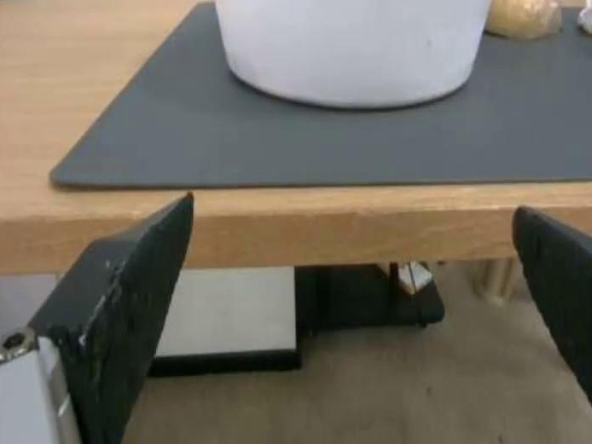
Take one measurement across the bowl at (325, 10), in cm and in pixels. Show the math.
True size ≈ 18.4 cm
Opposite edges: (216, 10), (487, 10)
Size in pixels = 487 - 216 = 271 px
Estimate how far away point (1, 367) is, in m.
0.071
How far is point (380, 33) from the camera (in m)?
0.246
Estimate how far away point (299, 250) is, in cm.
21.6
